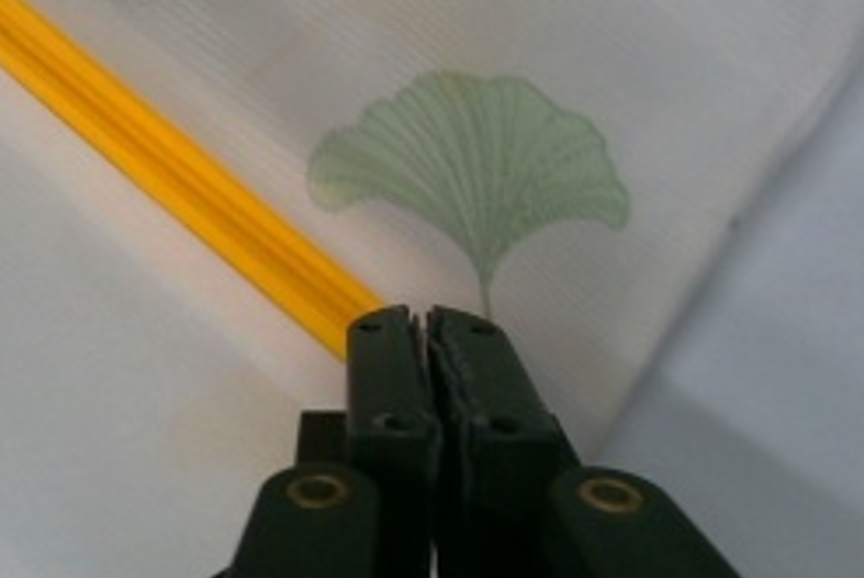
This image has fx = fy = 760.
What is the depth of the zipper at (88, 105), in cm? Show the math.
Physical size ~ 1.4 cm
Edges: (71, 126), (114, 75)
Size in the image = sqrt((114 - 71)**2 + (126 - 75)**2) = 67 px
Distance from the camera = focal length * physical size / size in the image = 760 * 1.4 / 67 = 15.9 cm
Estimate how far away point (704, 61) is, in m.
0.144
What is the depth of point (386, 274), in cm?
13.4
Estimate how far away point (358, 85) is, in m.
0.147
